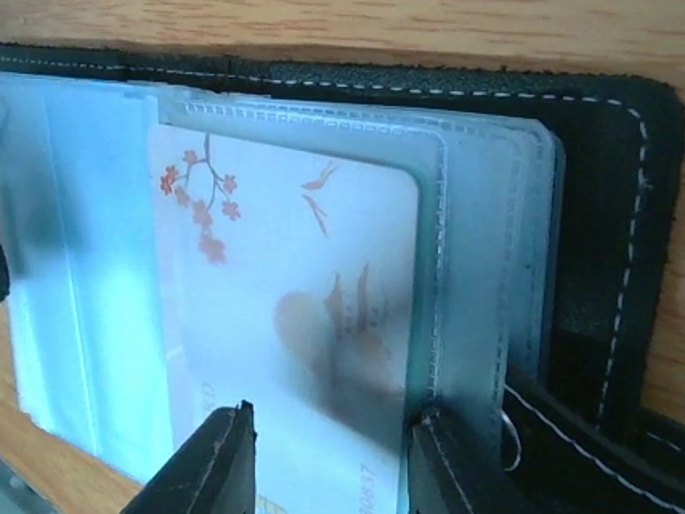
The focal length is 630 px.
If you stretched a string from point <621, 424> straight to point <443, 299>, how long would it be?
roughly 2.7cm
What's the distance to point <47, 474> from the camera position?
roughly 21.3cm
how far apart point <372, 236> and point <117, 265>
roughly 6.9cm
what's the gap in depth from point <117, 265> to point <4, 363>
roughly 7.6cm
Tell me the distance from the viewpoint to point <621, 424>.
roughly 8.1cm
